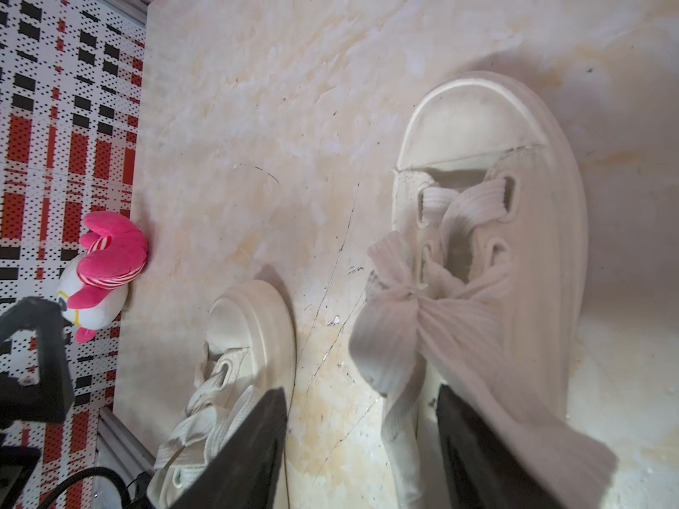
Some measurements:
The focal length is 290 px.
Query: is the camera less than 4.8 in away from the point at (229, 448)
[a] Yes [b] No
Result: a
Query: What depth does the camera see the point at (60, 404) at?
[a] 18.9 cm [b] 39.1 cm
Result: a
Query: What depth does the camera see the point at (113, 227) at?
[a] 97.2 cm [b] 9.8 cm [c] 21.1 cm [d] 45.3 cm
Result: d
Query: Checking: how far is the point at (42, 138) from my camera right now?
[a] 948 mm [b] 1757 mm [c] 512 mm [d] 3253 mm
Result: c
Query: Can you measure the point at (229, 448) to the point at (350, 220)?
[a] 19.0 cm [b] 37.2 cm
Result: a
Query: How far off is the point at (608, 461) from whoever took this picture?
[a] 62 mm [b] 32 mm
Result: a
